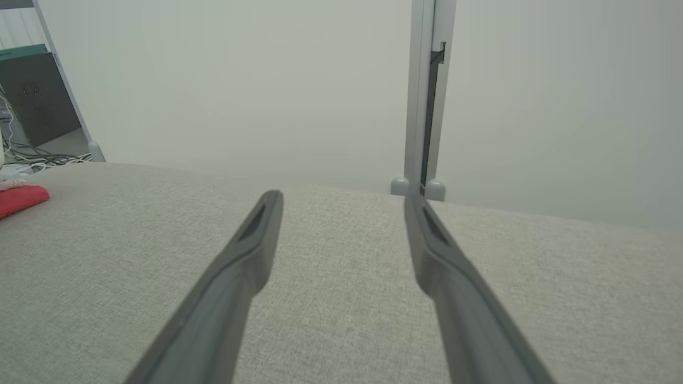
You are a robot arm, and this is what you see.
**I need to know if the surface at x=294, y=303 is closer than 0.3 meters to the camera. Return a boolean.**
true

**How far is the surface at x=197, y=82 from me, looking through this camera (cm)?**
about 71.0 centimeters

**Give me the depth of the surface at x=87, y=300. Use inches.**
about 8.9 inches

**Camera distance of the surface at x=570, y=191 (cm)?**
about 54.3 centimeters

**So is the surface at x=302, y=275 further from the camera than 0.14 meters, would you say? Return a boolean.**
true

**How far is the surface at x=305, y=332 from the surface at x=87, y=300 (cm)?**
about 16.7 centimeters

